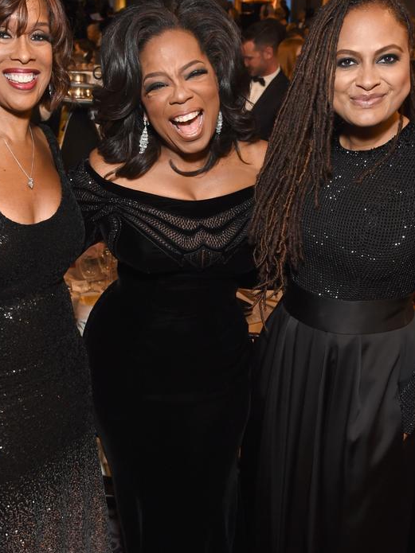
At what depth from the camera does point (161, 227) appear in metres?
1.76

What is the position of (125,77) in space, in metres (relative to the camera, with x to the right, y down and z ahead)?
(-0.21, -0.51, 1.76)

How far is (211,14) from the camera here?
179 centimetres

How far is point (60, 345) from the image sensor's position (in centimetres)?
164

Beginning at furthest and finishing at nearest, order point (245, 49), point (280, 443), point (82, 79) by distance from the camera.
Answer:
point (245, 49), point (82, 79), point (280, 443)

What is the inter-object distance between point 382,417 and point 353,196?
0.50 metres

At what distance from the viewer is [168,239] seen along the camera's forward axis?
176 cm

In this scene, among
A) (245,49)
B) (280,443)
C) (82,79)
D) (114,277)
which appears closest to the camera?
(280,443)

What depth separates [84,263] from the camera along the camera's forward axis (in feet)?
8.39

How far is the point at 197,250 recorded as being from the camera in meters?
1.76

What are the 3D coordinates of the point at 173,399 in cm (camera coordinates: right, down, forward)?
(-9, 34, 184)

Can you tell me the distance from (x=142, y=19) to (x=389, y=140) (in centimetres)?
71

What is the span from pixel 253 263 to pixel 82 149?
140 centimetres

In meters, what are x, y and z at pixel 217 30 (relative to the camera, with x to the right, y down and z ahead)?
(0.03, -0.64, 1.80)

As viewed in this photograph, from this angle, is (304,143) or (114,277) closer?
(304,143)

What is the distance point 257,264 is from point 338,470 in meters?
0.52

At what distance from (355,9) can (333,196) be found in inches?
14.7

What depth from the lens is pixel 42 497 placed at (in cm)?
171

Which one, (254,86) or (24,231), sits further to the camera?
(254,86)

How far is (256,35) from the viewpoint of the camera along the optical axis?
4880mm

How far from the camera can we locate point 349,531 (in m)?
1.61

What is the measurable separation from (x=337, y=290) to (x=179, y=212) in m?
0.48
